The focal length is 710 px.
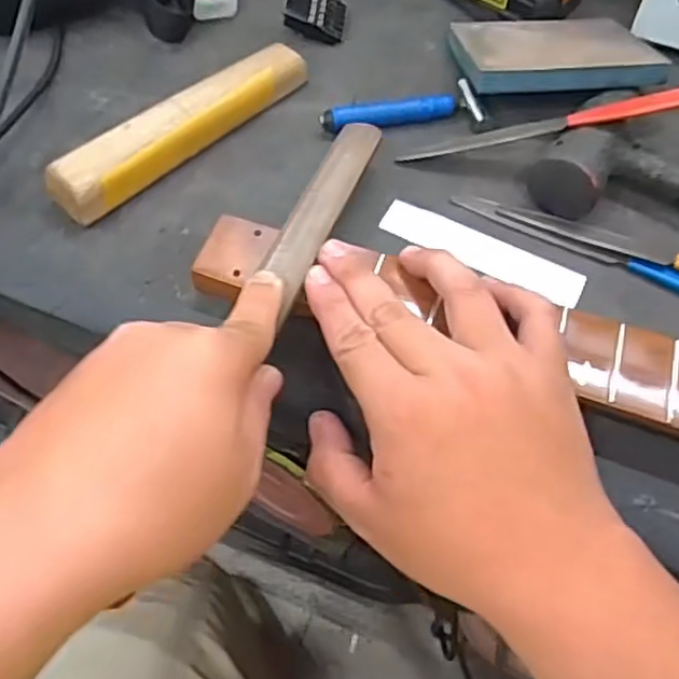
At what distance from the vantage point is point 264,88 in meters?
0.45

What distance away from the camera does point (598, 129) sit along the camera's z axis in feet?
1.36

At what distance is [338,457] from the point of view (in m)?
0.32

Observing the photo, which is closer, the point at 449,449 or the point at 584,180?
the point at 449,449

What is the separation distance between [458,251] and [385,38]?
0.622 feet

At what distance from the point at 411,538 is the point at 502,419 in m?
0.06

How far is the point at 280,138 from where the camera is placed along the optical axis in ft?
1.46

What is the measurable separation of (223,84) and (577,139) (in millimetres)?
215

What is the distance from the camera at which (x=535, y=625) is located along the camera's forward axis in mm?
278

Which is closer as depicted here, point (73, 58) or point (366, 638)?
point (73, 58)

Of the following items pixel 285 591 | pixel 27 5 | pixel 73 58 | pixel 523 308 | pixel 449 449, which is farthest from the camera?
pixel 285 591

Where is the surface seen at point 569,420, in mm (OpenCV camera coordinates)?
(101, 35, 313)

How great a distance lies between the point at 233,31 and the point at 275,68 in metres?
0.09

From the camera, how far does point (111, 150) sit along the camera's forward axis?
1.306ft

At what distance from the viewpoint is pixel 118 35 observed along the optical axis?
489 millimetres

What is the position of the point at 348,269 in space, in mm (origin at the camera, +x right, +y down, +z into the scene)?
(5, -34, 345)

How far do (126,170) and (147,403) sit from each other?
204mm

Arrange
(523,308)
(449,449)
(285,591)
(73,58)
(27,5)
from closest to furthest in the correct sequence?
(449,449), (523,308), (27,5), (73,58), (285,591)

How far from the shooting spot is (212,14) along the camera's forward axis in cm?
49.9

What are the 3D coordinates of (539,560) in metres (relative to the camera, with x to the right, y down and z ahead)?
(0.077, 0.086, 0.279)

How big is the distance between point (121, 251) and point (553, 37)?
0.32 metres

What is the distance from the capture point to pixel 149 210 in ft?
1.36

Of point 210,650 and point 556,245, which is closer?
point 556,245
